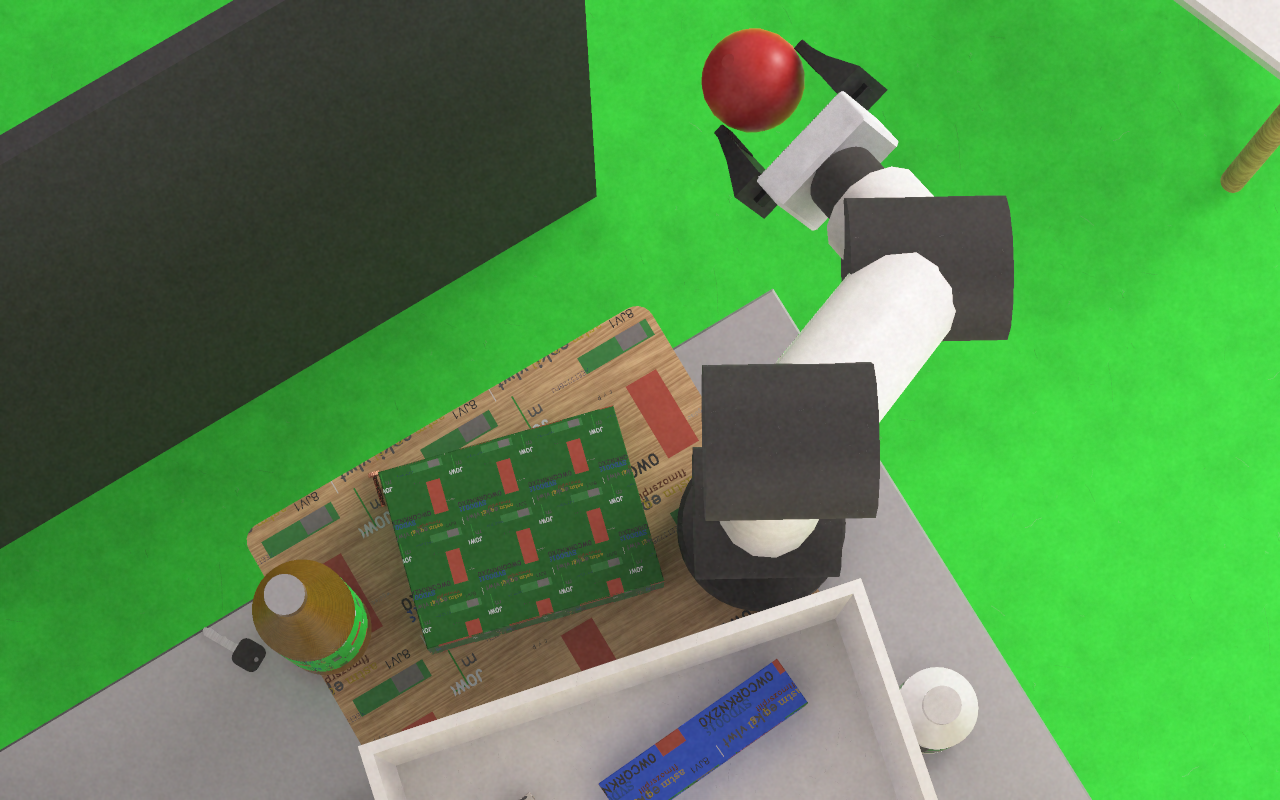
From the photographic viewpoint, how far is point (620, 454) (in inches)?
98.60

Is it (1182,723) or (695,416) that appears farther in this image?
(1182,723)

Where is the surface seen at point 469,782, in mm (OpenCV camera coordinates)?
(-140, 314, 2520)

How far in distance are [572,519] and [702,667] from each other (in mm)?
167

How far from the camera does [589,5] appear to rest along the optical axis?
140.28 inches

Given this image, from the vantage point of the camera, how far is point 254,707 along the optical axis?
2.53m

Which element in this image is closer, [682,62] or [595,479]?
[595,479]

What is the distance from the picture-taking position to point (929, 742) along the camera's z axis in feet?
7.98

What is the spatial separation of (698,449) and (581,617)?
0.680ft

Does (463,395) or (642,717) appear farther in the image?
(463,395)

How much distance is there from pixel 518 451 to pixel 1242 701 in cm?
124.6

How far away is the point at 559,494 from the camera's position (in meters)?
2.50

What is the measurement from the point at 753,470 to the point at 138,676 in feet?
2.41

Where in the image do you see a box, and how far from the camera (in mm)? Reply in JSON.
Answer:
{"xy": [521, 530], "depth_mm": 2495}

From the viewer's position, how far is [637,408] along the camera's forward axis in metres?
2.57

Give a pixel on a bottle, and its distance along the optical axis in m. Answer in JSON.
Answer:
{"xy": [311, 617], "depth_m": 2.309}

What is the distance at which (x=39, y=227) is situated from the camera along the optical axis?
2464 millimetres

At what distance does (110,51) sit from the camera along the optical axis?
3.55 meters

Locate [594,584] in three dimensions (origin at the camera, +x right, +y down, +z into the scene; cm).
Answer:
(-3.7, 14.9, 248.8)
